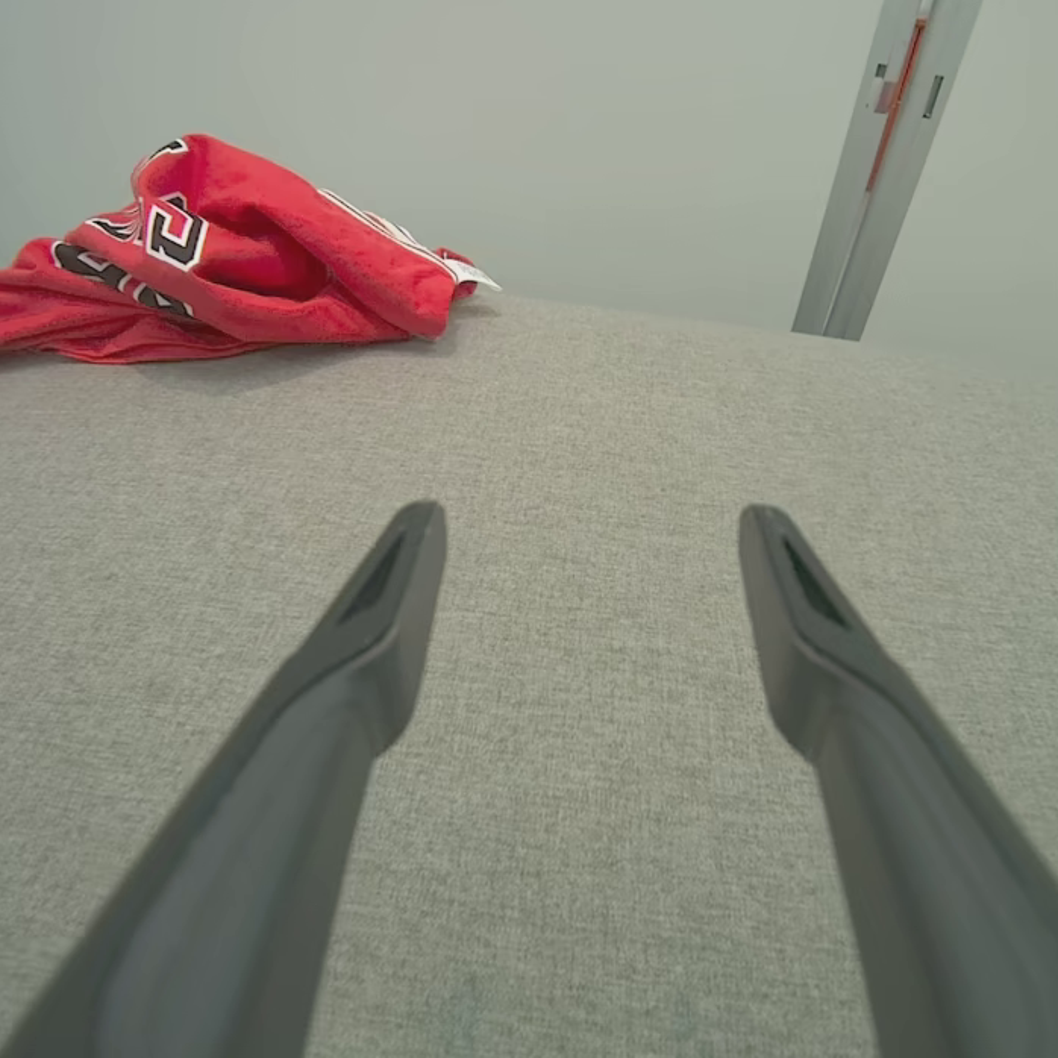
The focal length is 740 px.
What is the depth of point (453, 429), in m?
0.319
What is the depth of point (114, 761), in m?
0.192
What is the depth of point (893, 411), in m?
0.374
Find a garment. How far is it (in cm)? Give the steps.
Pixel: (237, 264)
Edge pixels: (186, 137), (206, 356)
Span in pixels = sqrt((206 - 186)^2 + (356 - 137)^2) = 220 px
Actual span ≈ 9.9 cm
Depth = focal length * actual span / span in pixels = 740 * 9.9 / 220 = 33.3 cm
